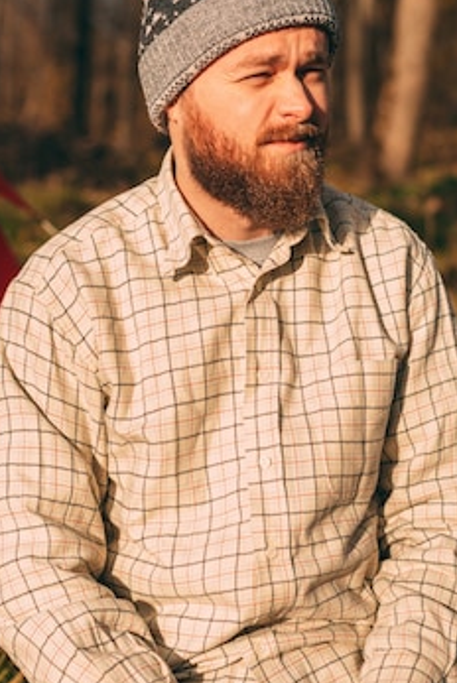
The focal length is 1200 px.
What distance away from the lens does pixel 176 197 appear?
2.33m

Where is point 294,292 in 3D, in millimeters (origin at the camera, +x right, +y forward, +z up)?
(127, 2307, 95)

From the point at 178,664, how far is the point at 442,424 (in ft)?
2.23

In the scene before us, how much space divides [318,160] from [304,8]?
283 mm

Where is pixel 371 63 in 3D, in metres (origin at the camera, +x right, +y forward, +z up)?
(2.57, 21.61, 5.00)

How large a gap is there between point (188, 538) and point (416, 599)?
437mm

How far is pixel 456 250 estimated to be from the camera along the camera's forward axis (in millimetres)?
8152

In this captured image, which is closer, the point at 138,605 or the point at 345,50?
the point at 138,605

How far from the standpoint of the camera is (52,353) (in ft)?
7.16

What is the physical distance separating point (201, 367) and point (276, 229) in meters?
0.30

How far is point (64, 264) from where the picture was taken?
2232 mm

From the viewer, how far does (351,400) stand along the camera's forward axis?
226 cm

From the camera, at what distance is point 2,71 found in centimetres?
4421

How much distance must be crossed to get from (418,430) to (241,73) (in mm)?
765

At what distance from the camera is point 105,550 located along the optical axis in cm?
221

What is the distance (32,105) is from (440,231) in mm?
33141

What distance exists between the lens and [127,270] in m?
2.26

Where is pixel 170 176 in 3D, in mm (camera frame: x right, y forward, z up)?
(-115, 2381, 328)

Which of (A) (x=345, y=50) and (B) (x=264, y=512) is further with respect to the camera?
(A) (x=345, y=50)

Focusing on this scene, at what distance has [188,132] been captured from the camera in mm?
2343
